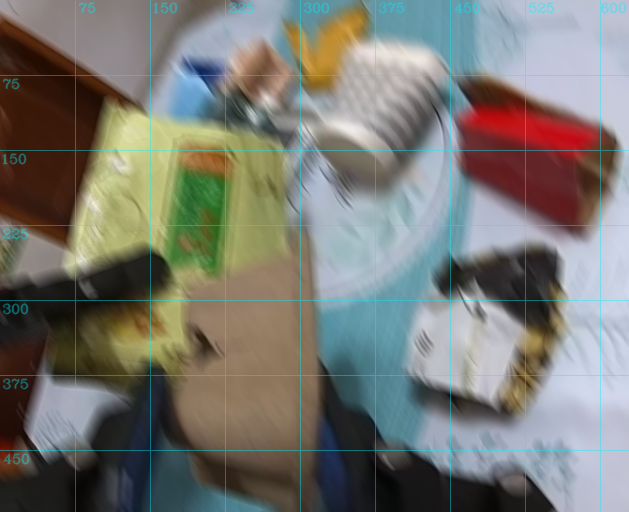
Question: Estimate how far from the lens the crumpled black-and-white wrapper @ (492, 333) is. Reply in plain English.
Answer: Around 15.9 centimetres.

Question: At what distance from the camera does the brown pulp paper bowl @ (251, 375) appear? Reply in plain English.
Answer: The camera is 10.6 centimetres from the brown pulp paper bowl @ (251, 375).

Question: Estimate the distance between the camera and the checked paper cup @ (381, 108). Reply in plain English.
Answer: 23.9 centimetres from the camera.

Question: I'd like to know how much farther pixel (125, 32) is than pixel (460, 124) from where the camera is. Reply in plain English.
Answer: I'd say 184.2 centimetres.

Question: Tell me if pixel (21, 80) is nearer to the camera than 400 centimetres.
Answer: Yes

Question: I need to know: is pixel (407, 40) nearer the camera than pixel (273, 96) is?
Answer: Yes

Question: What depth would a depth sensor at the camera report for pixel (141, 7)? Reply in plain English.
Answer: Pixel (141, 7) sits about 210.6 centimetres away.

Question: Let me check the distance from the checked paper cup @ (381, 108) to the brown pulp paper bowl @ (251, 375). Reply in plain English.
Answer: I get 18.8 centimetres.

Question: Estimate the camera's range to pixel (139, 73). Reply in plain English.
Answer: That's 216.8 centimetres.

